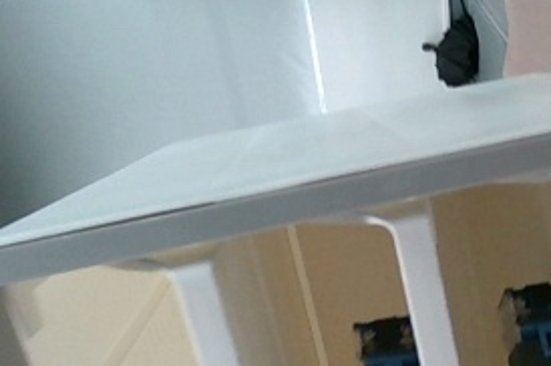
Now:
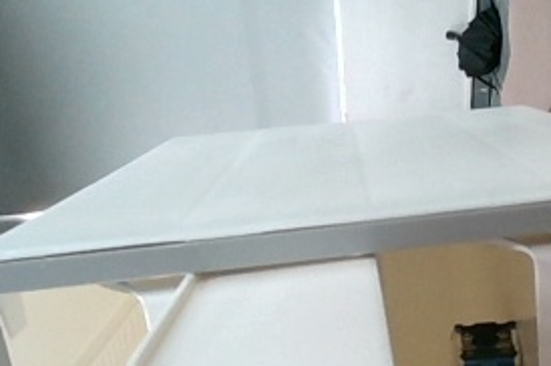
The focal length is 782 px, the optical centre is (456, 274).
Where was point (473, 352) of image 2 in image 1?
[528, 317]
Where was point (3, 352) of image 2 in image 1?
[20, 353]
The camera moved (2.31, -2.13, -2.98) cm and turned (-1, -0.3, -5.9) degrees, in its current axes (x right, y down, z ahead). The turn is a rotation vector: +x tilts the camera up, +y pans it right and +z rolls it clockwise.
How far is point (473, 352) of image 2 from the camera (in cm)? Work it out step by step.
In image 1: (528, 317)
Lens distortion: small
Without the rotation = (528, 317) rotated by (1, 0.3, 5.9) degrees = (528, 311)
Shift in x = 528 − 473 = 55 px
Pixels from centre = 528 − 456 = 72 px
Depth = (focal length × move right − pixels from centre × move ahead) / shift = (782 × 2.31 − 72 × (-2.98)) / 55 = (1806.42 − (-214.56)) / 55 = 2020.98 / 55 = 36.7 cm
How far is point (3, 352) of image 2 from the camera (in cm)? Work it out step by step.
In image 1: (20, 353)
Lens distortion: too large to triangulate
Depth by eye ≈ 26.8 cm
